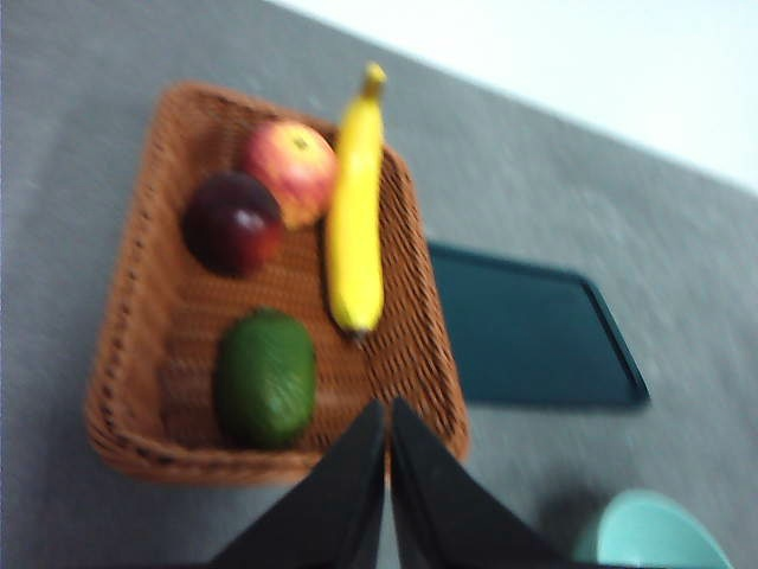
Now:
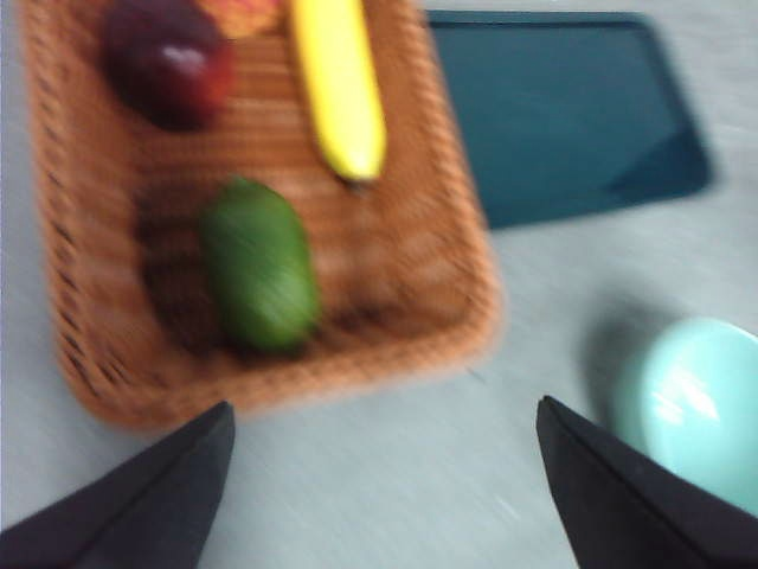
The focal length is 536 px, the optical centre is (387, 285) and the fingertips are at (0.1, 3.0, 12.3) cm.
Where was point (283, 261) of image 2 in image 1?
[296, 368]
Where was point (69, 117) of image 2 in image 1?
[152, 241]
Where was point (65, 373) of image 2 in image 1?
[93, 418]
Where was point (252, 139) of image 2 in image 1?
[278, 294]
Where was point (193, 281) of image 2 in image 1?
[200, 388]
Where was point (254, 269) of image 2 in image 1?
[272, 368]
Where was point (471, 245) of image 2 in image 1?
[445, 386]
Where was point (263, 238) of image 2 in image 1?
[285, 346]
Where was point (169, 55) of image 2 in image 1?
[242, 215]
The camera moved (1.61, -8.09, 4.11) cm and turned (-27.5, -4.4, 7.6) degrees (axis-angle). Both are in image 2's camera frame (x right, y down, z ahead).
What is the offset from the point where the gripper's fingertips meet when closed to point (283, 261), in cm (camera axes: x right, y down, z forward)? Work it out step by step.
Match in image 1: (296, 368)
Lens distortion: small
Without the rotation = (296, 368) rotated by (27.5, 4.4, -7.6) degrees = (330, 114)
Parallax in y = 114 - 261 = -147 px
Pixels from centre = 114 - 285 = -171 px
Depth = (focal length * move down - pixels from centre * move ahead) / parallax = (536 * (-8.09) - (-171) * 4.11) / (-147) = (-4336.24 - (-702.81)) / (-147) = -3633.43 / (-147) = 24.7 cm
Right of the camera = (x - centre x) * depth / focal length = (283 - 387) * 24.7 / 536 = -4.8 cm
Down from the camera = (y - centre y) * depth / focal length = (261 - 285) * 24.7 / 536 = -1.1 cm
From the fingertips = (right, down, depth) - fingertips = (-4.8, -1.1, 24.7) - (0.1, 3.0, 12.3) = (-4.9, -4.1, 12.4) cm
Would the fingertips close on that exact spot? no
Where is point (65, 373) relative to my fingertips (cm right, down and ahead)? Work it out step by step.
Match in image 1: (93, 418)
Lens distortion: small
Without the rotation = (93, 418) rotated by (27.5, 4.4, -7.6) degrees = (151, 190)
Parallax in y = 190 - 373 = -183 px
Pixels from centre = 190 - 285 = -95 px
Depth = (focal length * move down - pixels from centre * move ahead) / parallax = (536 * (-8.09) - (-95) * 4.11) / (-183) = (-4336.24 - (-390.45)) / (-183) = -3945.79 / (-183) = 21.6 cm
Right of the camera = (x - centre x) * depth / focal length = (65 - 387) * 21.6 / 536 = -13.0 cm
Down from the camera = (y - centre y) * depth / focal length = (373 - 285) * 21.6 / 536 = 3.5 cm
From the fingertips = (right, down, depth) - fingertips = (-13.0, 3.5, 21.6) - (0.1, 3.0, 12.3) = (-13.1, 0.5, 9.3) cm
Would the fingertips close on that exact spot? no
